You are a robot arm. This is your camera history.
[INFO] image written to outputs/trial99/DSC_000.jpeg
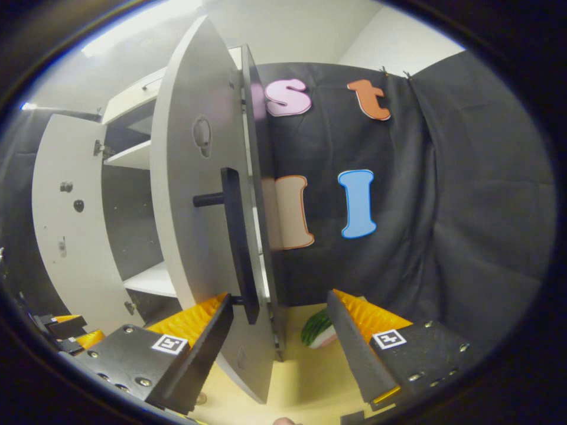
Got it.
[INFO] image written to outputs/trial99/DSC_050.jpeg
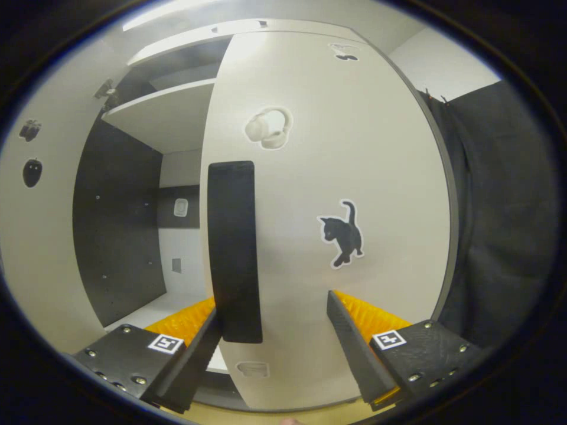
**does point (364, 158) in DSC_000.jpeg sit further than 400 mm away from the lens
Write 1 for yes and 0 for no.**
1

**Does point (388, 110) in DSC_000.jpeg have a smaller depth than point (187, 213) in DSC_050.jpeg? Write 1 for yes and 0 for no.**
0

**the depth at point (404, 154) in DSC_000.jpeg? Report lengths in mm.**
656 mm

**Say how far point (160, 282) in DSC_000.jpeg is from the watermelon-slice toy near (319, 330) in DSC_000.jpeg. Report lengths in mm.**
530 mm

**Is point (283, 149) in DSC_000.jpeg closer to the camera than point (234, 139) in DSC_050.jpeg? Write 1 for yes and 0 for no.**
0

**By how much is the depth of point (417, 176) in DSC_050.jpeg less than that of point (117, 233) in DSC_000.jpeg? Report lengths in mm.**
297 mm

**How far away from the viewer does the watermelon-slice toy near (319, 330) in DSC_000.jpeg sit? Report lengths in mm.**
481 mm

